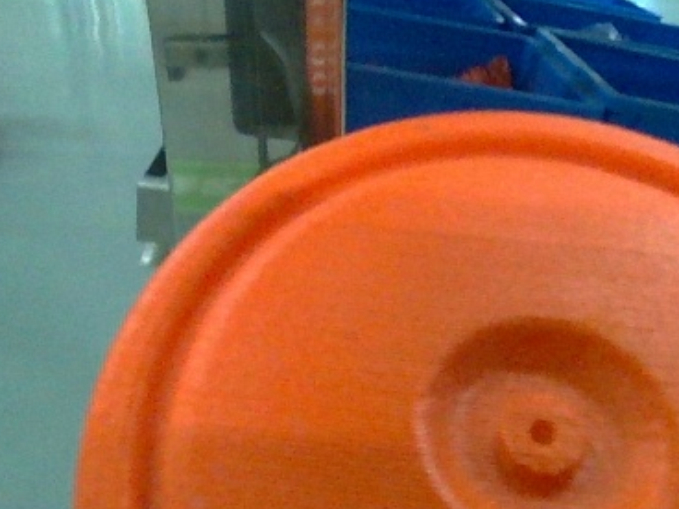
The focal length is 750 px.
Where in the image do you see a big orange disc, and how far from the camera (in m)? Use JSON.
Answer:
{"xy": [528, 460], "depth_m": 0.070}

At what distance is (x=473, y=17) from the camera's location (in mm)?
1401

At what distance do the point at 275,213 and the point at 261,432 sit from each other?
0.024m

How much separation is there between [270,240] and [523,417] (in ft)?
0.106

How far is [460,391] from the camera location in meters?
0.074

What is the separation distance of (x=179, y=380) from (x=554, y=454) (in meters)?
0.038

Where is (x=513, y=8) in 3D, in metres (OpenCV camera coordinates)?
(0.337, -0.477, 1.461)

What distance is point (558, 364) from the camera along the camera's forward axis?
0.075m

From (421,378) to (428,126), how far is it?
31mm

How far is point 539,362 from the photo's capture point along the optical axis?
7.5cm

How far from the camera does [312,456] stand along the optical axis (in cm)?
7.1

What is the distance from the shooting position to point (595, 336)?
74mm

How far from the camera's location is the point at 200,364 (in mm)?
76

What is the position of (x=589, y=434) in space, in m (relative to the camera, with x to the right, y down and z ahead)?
(0.024, 0.018, 0.071)

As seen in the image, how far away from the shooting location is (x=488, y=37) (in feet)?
3.616
